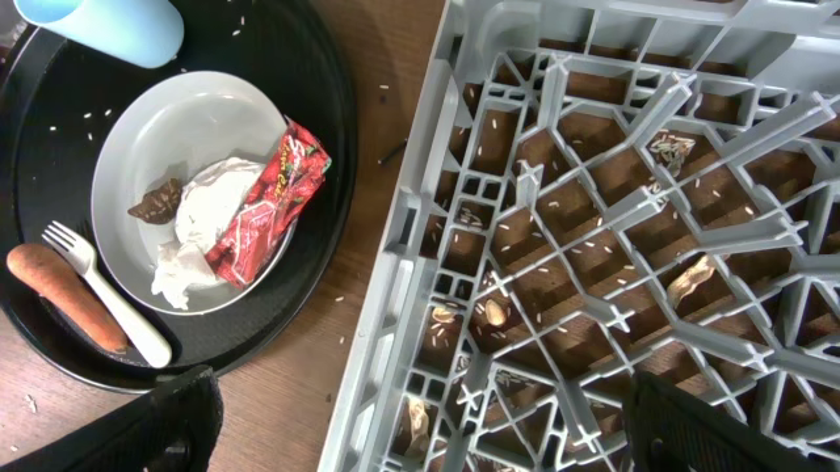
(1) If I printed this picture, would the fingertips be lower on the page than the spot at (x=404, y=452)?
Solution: no
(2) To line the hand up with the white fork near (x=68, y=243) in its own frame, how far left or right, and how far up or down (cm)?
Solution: 29.8 to the left and 8.4 down
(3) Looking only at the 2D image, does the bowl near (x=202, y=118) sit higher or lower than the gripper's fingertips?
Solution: higher
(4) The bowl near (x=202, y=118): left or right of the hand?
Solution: left
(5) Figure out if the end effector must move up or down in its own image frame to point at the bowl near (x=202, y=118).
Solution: up
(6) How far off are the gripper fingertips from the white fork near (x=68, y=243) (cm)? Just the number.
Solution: 39.8
